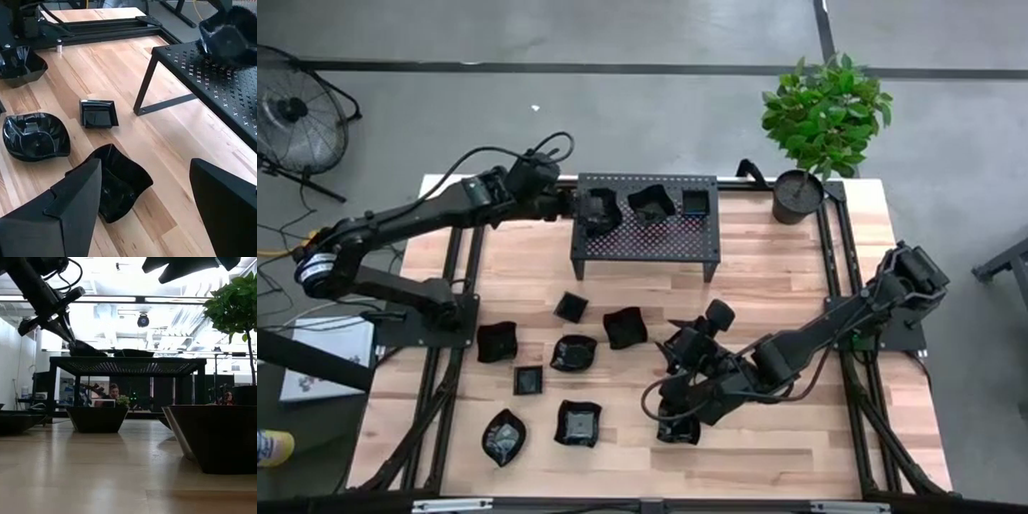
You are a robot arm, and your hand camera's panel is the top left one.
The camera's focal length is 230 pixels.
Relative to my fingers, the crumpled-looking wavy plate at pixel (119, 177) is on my left.
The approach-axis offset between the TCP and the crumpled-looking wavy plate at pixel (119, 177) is 0.20 meters.
